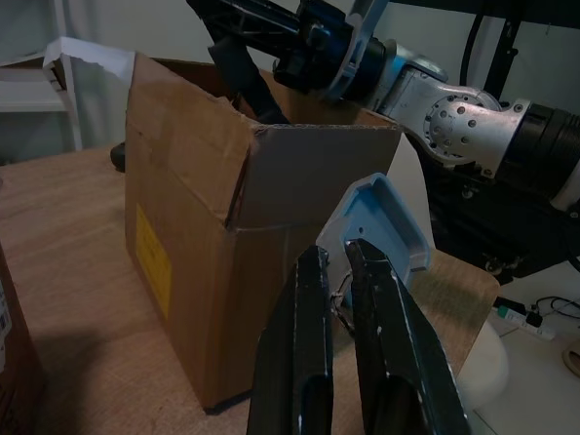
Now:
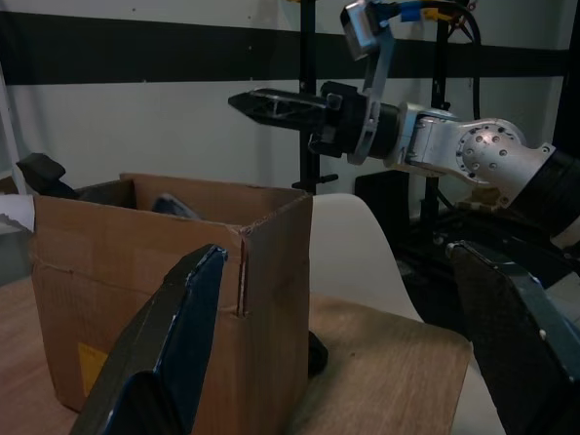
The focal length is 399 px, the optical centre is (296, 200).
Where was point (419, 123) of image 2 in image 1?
moved
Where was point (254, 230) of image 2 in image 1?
moved
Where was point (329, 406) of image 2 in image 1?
hidden
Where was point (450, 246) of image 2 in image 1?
on the gripper
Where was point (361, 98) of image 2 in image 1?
moved
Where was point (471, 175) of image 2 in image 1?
moved
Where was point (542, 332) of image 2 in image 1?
on the gripper
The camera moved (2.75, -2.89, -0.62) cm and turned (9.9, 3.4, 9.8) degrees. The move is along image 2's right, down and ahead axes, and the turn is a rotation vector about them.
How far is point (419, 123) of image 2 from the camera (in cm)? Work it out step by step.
In image 1: it moved, so can't triangulate
Depth by eye ~ 33.0 cm
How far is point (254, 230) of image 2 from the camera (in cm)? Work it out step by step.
In image 1: it moved, so can't triangulate
Depth by eye ~ 24.7 cm
